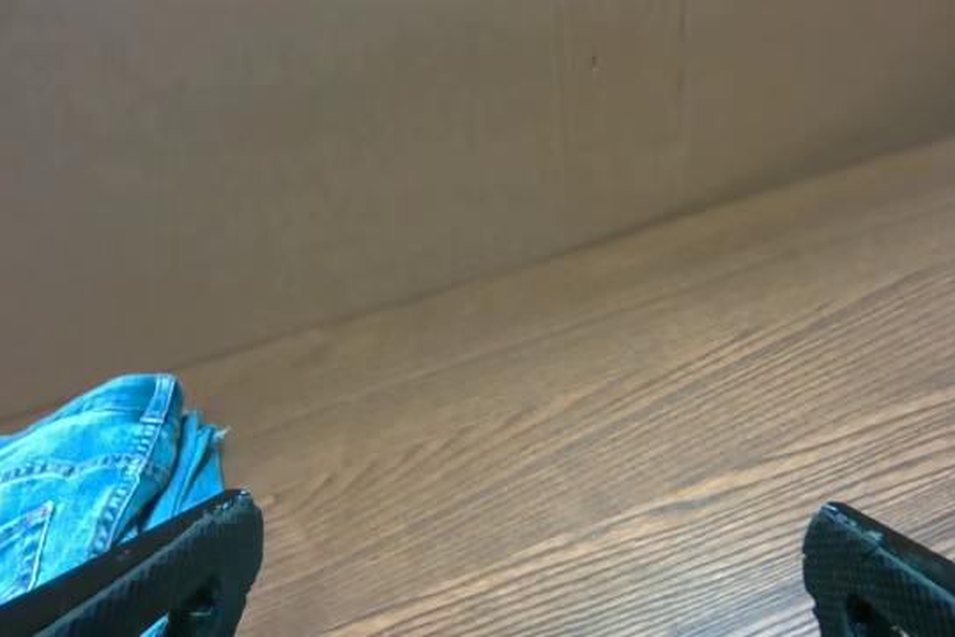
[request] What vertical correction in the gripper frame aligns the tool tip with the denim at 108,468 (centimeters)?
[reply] 15.8 centimeters down.
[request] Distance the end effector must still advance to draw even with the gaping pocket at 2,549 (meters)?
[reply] 0.154 meters.
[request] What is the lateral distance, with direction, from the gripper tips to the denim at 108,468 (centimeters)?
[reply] 25.7 centimeters left.
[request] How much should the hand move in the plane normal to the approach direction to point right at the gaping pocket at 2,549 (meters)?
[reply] 0.293 meters left and 0.179 meters down.
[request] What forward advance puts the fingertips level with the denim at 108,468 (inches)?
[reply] 7.7 inches.
